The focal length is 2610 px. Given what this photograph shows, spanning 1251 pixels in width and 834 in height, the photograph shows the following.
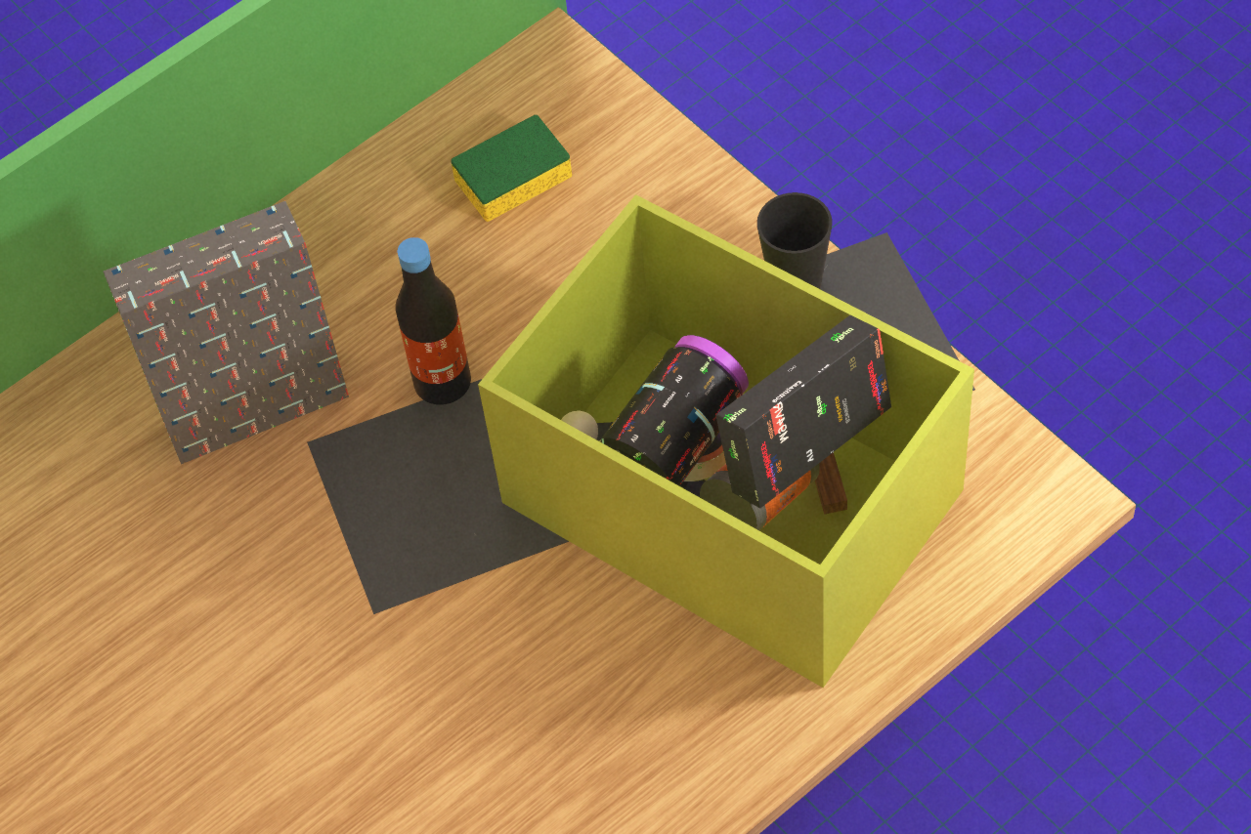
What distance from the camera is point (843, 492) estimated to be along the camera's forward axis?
2.580 metres

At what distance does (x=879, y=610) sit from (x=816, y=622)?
0.162 meters

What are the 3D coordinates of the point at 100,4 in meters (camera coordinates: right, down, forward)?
(-0.771, -0.606, 3.836)

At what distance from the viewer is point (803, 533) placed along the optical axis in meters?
2.580

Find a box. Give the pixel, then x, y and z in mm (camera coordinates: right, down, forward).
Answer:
[230, 331], at (-383, -83, 2531)

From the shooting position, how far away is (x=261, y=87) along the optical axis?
269.8cm

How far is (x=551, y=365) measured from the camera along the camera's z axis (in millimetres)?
2541

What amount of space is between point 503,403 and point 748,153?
1.263 m

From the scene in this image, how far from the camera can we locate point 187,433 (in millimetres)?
2633

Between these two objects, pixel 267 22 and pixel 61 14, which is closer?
pixel 267 22

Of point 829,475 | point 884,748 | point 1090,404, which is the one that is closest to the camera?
point 829,475

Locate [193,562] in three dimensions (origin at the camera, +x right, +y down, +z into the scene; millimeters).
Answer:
(-432, 145, 2610)

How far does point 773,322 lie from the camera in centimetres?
255.2

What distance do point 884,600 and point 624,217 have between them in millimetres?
449

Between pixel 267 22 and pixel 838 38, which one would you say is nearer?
pixel 267 22

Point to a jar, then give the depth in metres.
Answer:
(677, 408), 2.439 metres

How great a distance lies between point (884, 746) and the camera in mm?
3129

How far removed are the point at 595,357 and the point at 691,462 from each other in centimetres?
22.4

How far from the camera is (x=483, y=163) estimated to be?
2806mm
